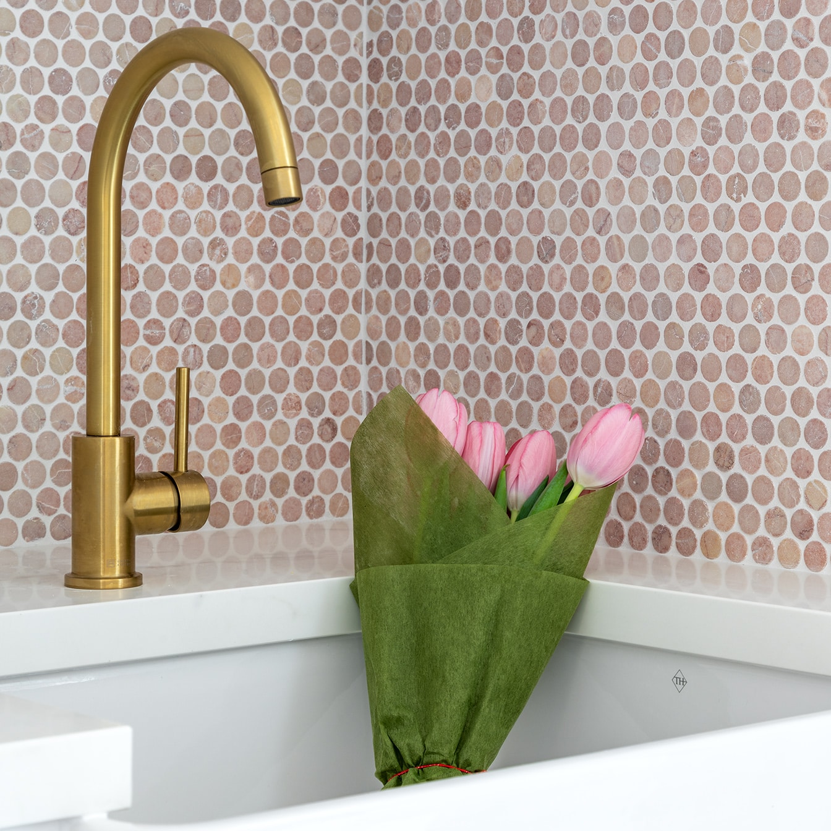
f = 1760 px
estimated 3D distance, the bouquet of tulips at (467, 569) to the red string tie at (432, 766): 12.2cm
the gold faucet at (101, 443)–the tulip bud at (605, 448) distance: 32.1cm
depth at the gold faucet: 112.8cm
sensor-to-red string tie distance: 107.4cm
distance camera to the tulip bud at (605, 448): 110.8cm
estimated depth of the green tulip leaf at (552, 491): 113.0cm
